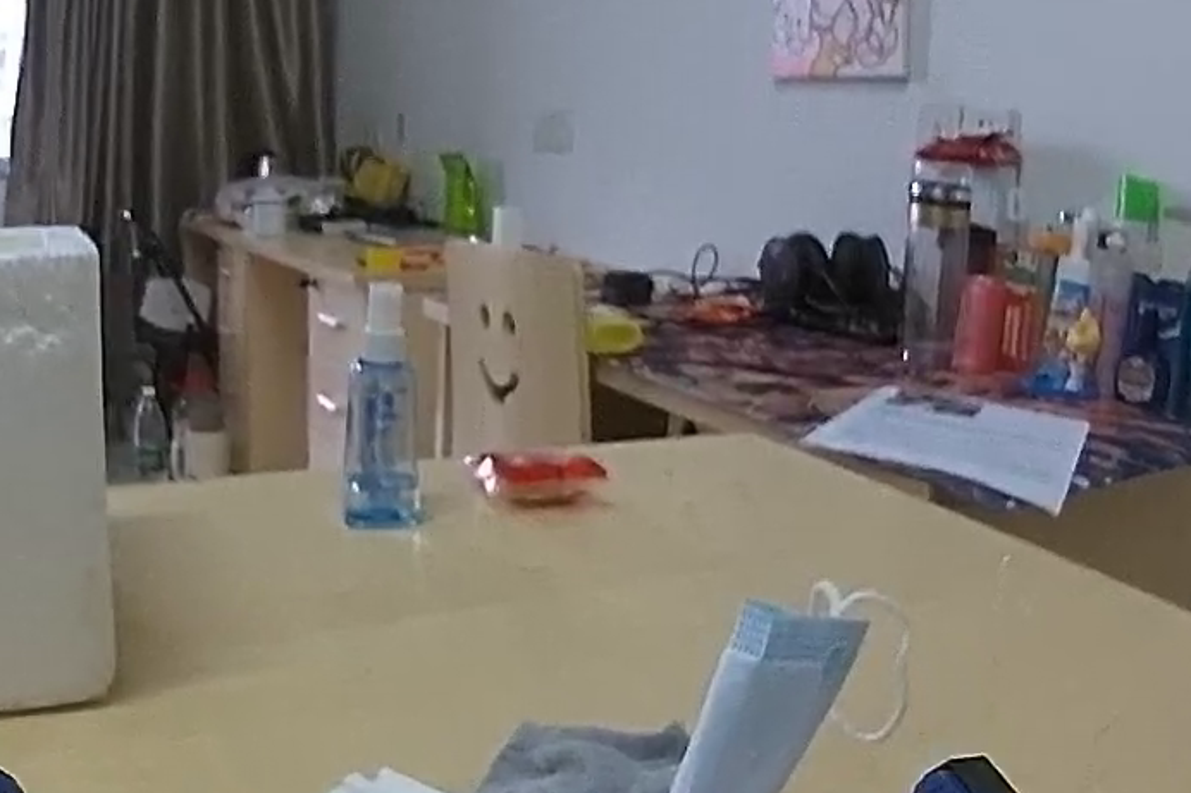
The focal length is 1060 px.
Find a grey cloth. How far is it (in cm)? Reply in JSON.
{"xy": [572, 771], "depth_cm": 31.3}
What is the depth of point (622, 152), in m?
2.00
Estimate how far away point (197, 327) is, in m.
2.99
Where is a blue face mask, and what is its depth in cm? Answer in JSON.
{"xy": [746, 749], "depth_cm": 25.7}
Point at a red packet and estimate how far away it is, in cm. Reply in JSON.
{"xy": [537, 475], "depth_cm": 59.5}
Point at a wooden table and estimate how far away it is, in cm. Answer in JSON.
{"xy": [632, 570], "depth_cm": 51.8}
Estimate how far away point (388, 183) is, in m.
2.94
